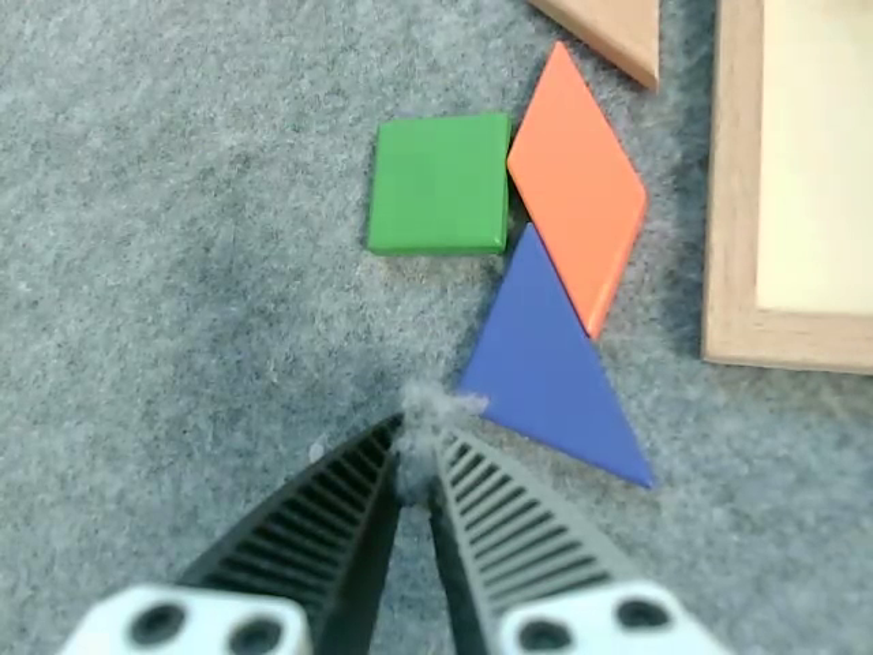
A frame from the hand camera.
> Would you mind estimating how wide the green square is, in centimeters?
Something like 3.7cm.
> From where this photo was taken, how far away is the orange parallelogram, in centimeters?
The depth is 14.2cm.
